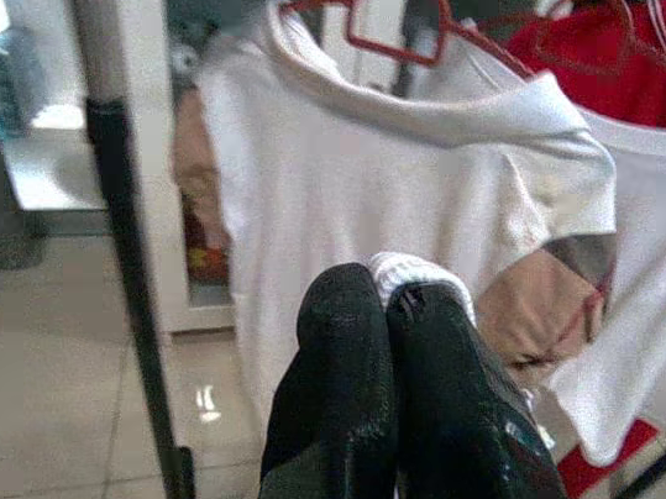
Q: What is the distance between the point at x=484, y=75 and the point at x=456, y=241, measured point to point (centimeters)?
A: Approx. 17 centimeters.
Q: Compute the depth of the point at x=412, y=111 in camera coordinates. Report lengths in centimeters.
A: Approx. 37 centimeters.
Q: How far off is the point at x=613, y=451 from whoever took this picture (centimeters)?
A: Approx. 43 centimeters.
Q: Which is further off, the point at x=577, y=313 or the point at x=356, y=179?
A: The point at x=356, y=179.
